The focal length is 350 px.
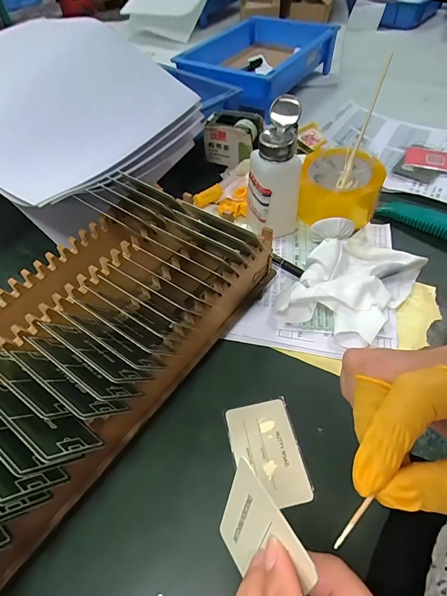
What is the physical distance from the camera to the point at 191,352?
1.099 feet

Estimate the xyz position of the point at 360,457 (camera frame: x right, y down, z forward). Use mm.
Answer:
(59, 68, 151)

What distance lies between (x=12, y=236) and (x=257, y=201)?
0.33 m

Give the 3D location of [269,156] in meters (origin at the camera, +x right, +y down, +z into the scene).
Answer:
(0.050, -0.153, 0.383)

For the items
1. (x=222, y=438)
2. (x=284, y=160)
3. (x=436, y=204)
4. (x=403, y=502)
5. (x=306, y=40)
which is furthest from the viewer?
(x=306, y=40)

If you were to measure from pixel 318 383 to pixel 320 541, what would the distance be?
12.8cm

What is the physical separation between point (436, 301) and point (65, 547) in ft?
1.38

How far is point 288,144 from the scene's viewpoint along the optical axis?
0.38m

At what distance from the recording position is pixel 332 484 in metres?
0.28

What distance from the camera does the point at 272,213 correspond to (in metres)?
0.45

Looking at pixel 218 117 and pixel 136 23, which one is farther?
pixel 136 23

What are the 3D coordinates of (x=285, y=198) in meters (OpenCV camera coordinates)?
(0.076, -0.122, 0.436)

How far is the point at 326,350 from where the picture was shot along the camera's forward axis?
0.36 m

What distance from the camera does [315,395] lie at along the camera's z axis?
329 millimetres

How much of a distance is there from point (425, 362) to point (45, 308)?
291 millimetres

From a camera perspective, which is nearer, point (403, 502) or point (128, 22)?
point (403, 502)

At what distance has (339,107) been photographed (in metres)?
0.70

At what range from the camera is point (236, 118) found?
0.51 meters

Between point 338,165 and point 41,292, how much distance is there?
0.41 meters

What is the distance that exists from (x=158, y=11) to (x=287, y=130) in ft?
2.55

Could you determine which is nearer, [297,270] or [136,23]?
[297,270]

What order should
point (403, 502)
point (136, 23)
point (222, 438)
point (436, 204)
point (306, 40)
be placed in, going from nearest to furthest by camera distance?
1. point (403, 502)
2. point (222, 438)
3. point (436, 204)
4. point (306, 40)
5. point (136, 23)

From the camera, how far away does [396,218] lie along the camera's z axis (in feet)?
1.53
